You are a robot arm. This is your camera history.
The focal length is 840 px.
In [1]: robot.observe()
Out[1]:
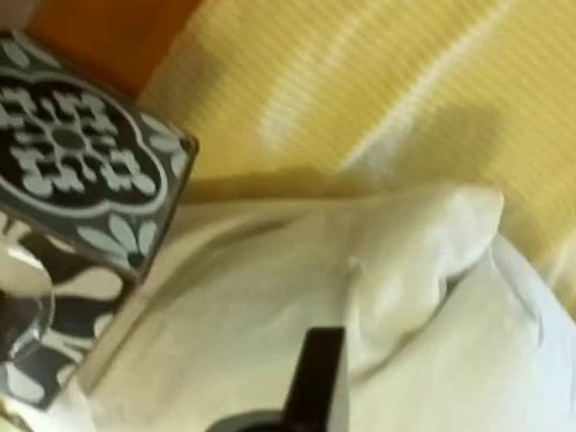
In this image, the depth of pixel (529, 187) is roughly 24.1 inches.
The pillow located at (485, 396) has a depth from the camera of 20.1 inches.
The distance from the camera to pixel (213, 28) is 22.4 inches.
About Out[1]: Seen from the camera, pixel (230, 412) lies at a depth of 19.9 inches.
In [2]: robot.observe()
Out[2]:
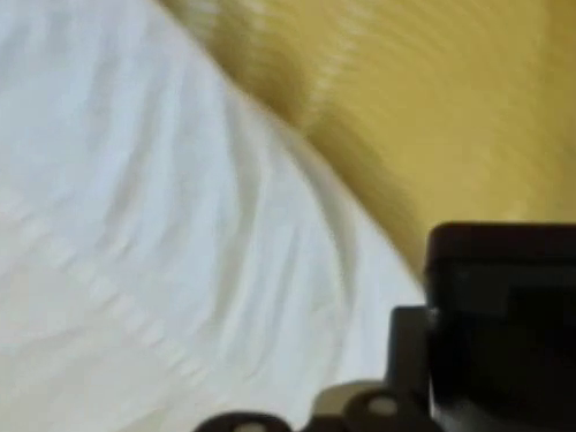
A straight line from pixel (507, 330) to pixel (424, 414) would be 1.0 inches long.
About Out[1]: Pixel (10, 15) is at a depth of 62.3 inches.
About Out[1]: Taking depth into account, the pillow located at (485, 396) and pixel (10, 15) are 51.6 inches apart.
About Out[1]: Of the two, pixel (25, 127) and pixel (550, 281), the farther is pixel (550, 281).
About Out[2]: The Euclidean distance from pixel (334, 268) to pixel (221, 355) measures 2.6 inches.
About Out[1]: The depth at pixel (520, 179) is 24.0 inches.
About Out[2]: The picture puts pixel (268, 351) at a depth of 13.9 inches.
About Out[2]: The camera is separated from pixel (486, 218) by 16.0 inches.
